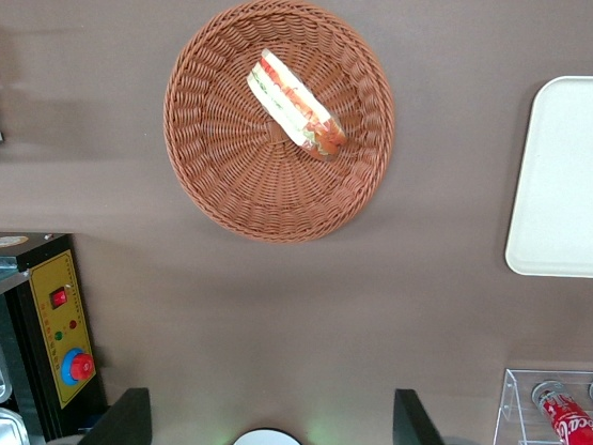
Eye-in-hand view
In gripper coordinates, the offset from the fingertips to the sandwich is 0.00 m right, 0.18 m up and 0.33 m forward.
